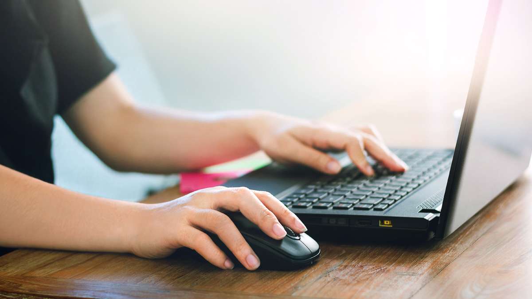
Can you see whether the pink sticky note at column 205, row 180 or the laptop keyboard is farther from the camera?
[A] the laptop keyboard
[B] the pink sticky note
B
How far is the black wireless mouse from where the picture was taken?
[A] 25.0 cm
[B] 81.3 cm
[C] 13.9 cm
[D] 45.1 cm
B
How much length does the pink sticky note at column 205, row 180 have?
[A] 16.3 cm
[B] 10.0 cm
[C] 6.2 cm
[D] 3.8 cm
B
If you measured straight from the black wireless mouse at column 273, row 248 to the laptop keyboard at column 370, row 187 with a ruler, what would you get?
[A] 14.1 cm
[B] 19.8 cm
[C] 10.1 cm
B
How long is the black wireless mouse from one end to the other?
[A] 5.0 cm
[B] 10.8 cm
B
